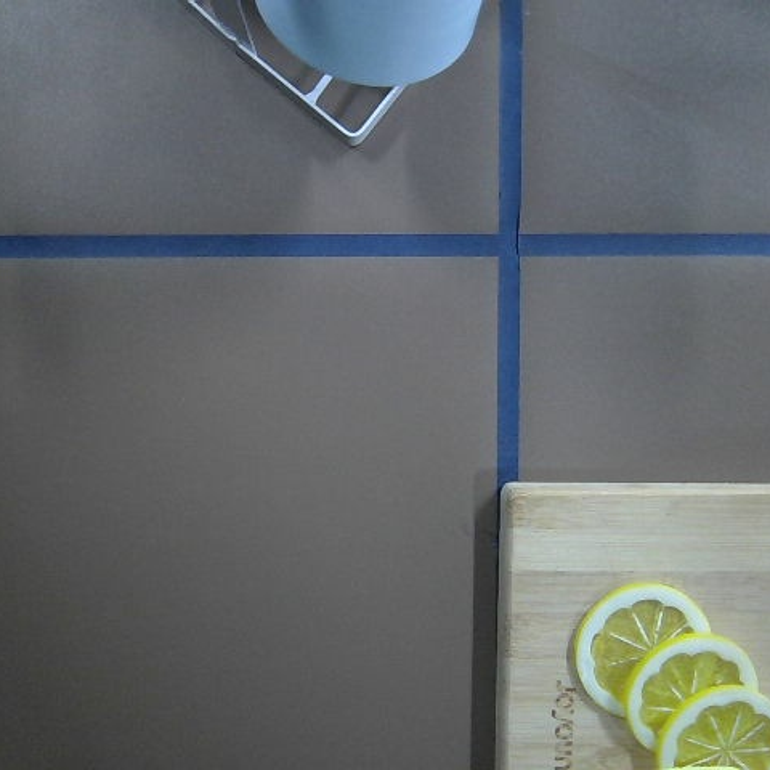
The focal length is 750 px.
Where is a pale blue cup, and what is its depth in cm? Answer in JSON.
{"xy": [360, 40], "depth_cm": 22.3}
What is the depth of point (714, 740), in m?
0.319
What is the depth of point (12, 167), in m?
0.331
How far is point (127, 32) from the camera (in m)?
0.329
